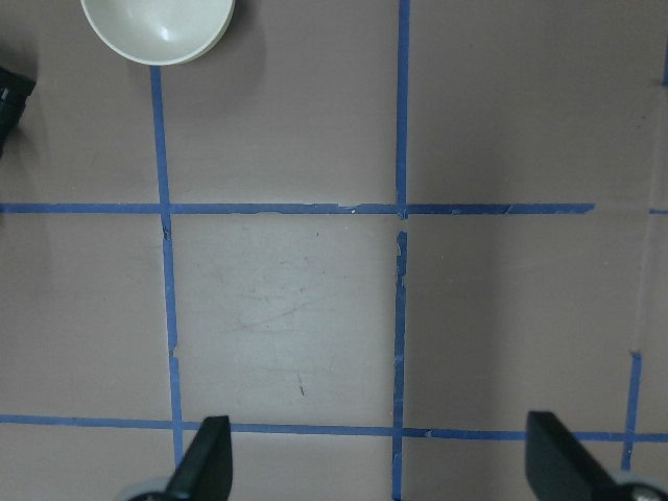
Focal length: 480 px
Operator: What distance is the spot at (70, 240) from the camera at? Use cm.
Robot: 50.2 centimeters
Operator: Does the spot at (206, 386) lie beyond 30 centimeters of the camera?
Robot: Yes
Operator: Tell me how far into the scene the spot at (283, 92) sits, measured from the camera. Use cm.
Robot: 46.5 centimeters
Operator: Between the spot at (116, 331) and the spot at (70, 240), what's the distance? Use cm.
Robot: 10.6 centimeters
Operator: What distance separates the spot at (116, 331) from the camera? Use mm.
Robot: 516 millimeters
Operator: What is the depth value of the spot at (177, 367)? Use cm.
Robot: 51.9 centimeters
